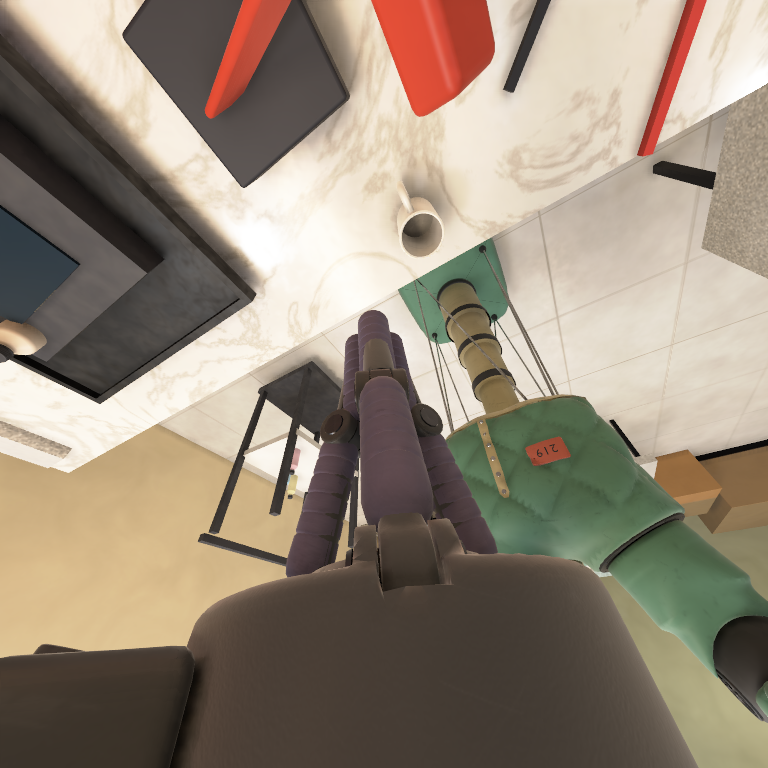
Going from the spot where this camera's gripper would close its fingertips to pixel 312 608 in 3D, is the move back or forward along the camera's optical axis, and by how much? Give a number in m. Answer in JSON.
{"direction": "back", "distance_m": 0.095}

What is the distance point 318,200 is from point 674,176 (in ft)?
4.633

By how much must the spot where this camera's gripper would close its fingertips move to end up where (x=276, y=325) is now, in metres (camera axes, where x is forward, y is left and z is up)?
(0.518, 0.239, 0.117)

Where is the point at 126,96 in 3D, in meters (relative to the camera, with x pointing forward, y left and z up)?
(0.387, 0.348, 0.388)

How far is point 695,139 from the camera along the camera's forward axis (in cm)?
108.7

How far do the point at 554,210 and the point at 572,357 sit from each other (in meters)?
0.965

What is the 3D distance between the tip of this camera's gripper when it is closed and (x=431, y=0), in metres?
0.185

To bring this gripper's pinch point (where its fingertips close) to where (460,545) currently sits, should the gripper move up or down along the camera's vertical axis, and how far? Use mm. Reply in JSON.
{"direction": "down", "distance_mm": 39}

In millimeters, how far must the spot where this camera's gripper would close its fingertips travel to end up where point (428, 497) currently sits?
87

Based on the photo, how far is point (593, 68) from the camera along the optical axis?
0.381 meters

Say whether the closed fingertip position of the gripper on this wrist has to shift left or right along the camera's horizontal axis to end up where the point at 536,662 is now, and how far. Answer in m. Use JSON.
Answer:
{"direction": "right", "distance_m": 0.021}

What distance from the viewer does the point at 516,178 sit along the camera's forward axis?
465 millimetres

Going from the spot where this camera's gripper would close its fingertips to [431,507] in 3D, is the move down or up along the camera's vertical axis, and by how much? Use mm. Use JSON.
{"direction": "down", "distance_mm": 38}

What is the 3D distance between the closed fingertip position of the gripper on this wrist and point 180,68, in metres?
0.442

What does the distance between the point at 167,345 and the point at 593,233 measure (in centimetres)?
170.3

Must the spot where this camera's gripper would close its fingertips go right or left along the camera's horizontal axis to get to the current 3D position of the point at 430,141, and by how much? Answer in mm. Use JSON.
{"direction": "right", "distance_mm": 74}

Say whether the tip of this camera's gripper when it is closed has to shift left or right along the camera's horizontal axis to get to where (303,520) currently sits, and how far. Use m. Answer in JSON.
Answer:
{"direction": "left", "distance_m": 0.020}

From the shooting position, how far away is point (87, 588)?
157.5 cm

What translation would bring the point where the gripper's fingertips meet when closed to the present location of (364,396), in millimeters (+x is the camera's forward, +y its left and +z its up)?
(-50, 1, -19)

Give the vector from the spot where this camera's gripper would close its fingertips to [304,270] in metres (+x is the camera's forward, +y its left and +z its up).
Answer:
(0.431, 0.152, 0.207)
